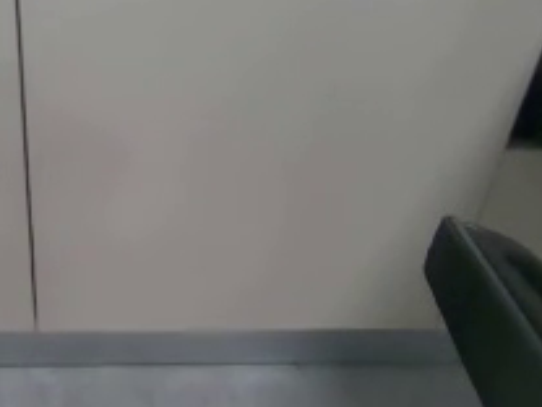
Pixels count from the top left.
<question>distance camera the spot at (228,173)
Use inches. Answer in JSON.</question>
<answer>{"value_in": 30.3}</answer>
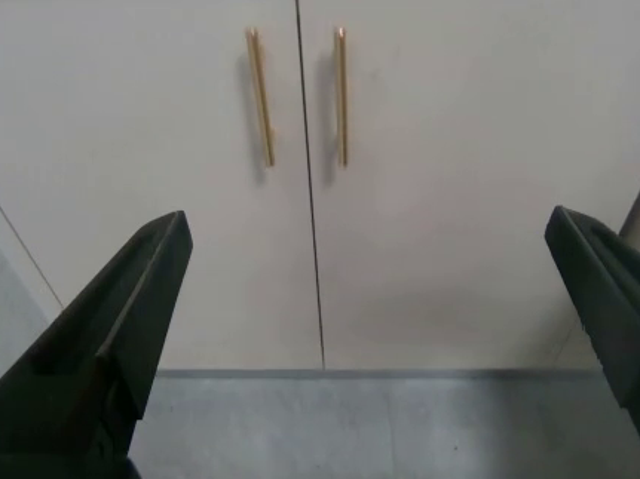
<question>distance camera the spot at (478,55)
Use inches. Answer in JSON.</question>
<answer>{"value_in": 18.8}</answer>
